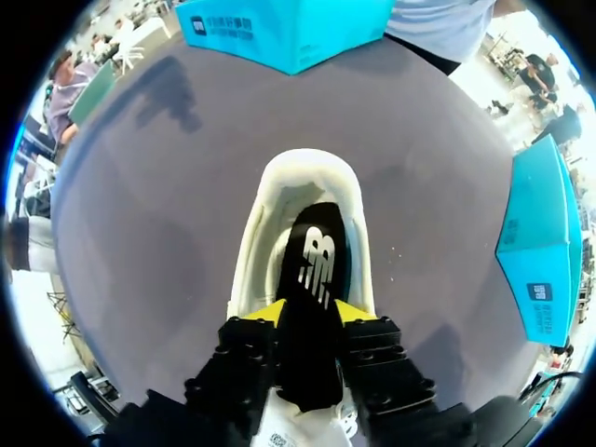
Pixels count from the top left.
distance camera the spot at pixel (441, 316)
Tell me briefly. 0.183 m.
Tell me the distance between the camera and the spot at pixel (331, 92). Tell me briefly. It's about 0.221 m away.
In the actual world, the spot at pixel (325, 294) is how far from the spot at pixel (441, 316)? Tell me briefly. It's about 0.166 m.
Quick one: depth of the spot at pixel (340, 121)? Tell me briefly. Around 0.213 m.
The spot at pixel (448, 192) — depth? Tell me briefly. It's 0.209 m away.
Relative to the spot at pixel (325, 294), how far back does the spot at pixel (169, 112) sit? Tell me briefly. The gap is 0.066 m.
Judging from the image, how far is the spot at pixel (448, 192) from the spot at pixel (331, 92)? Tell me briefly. Around 0.206 m.
